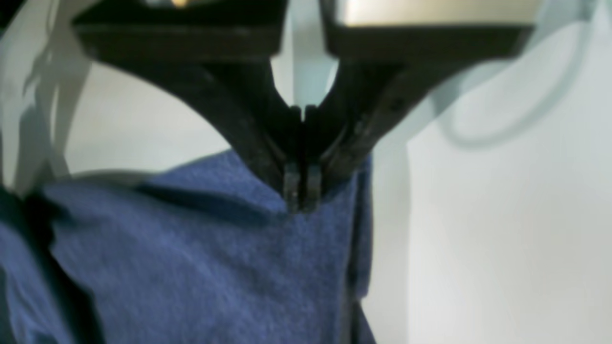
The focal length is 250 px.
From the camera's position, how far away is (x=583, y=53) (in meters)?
0.078

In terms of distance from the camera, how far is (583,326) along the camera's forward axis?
2.99 inches

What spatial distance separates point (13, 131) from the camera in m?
0.183

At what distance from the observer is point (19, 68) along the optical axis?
0.654 ft

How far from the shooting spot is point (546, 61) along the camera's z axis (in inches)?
3.24

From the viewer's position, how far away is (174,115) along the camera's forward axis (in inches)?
5.44
